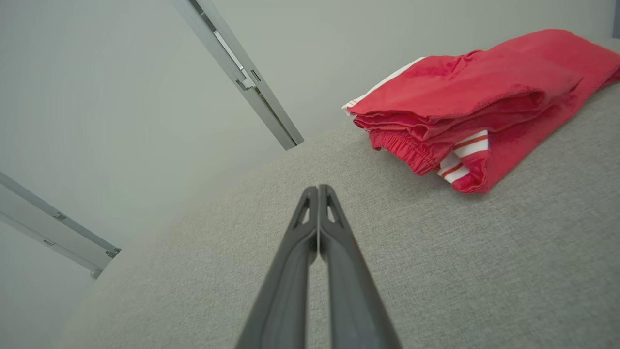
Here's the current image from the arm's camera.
Which has the lower depth value, the surface at (219,164) or the red garment @ (474,111)?
Answer: The red garment @ (474,111).
Is the camera closer to the surface at (522,303) than to the surface at (555,175)? True or false?
Answer: True.
What's the z-distance of the surface at (530,203) from the camera?
Answer: 6.8 inches.
